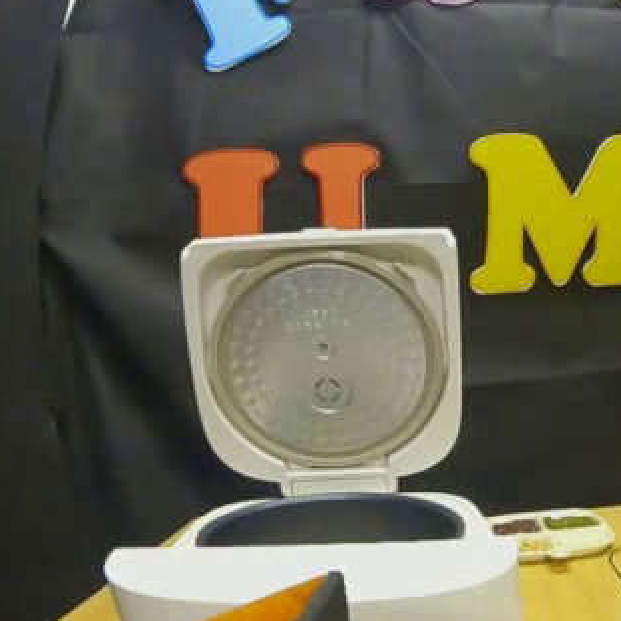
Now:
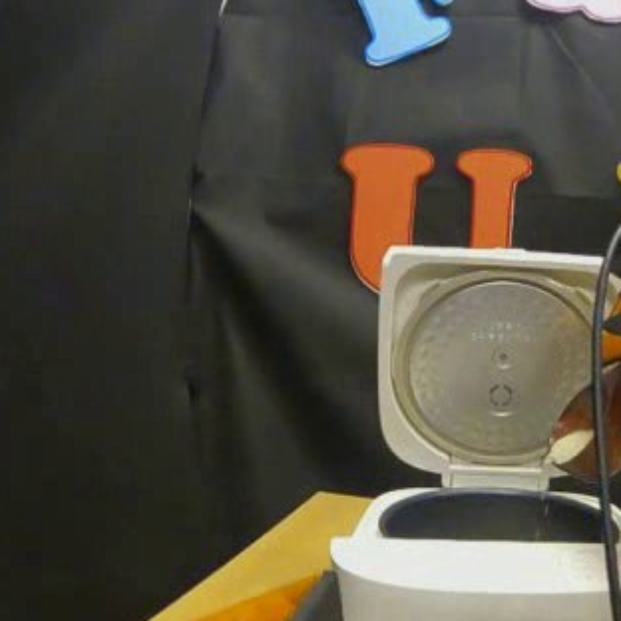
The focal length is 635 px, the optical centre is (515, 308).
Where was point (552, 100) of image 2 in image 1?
[398, 88]
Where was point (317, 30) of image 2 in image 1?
[158, 42]
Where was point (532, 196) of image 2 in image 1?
[382, 187]
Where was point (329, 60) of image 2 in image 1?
[170, 71]
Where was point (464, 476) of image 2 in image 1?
[303, 483]
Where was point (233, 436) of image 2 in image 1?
[106, 466]
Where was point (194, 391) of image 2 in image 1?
[64, 423]
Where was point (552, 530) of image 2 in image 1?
[401, 535]
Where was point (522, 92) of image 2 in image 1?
[367, 83]
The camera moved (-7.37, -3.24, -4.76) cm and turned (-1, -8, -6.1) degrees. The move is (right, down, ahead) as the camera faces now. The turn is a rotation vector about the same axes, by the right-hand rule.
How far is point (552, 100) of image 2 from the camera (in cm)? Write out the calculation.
In image 1: (398, 88)
Lens distortion: too large to triangulate
Depth by eye ≈ 97.8 cm
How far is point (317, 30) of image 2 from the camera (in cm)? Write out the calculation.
In image 1: (158, 42)
Lens distortion: too large to triangulate
Depth by eye ≈ 95.2 cm
